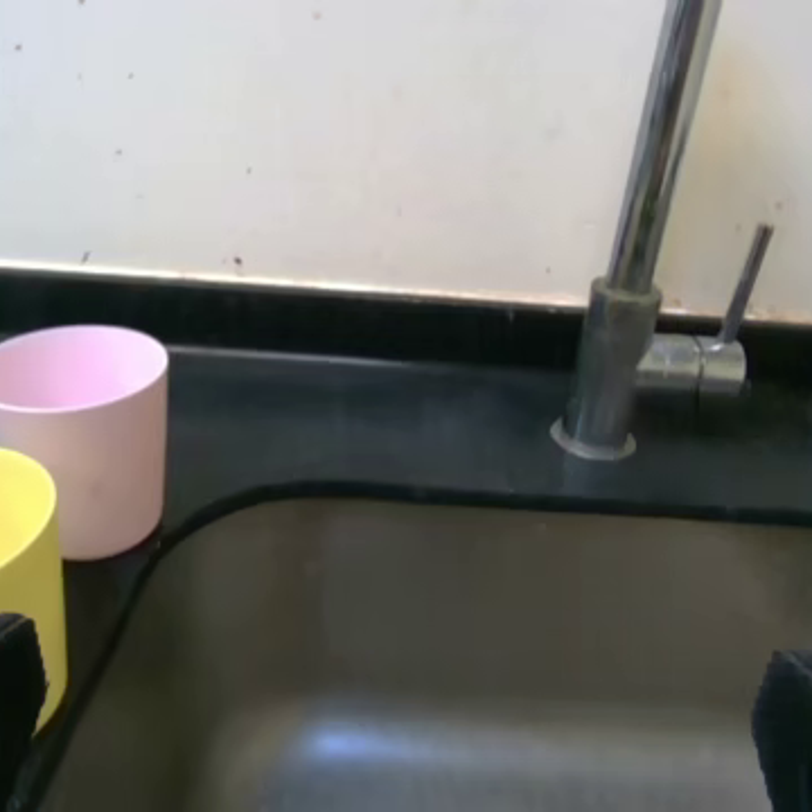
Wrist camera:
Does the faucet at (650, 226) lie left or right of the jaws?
right
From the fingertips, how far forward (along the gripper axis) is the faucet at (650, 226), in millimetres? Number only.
300
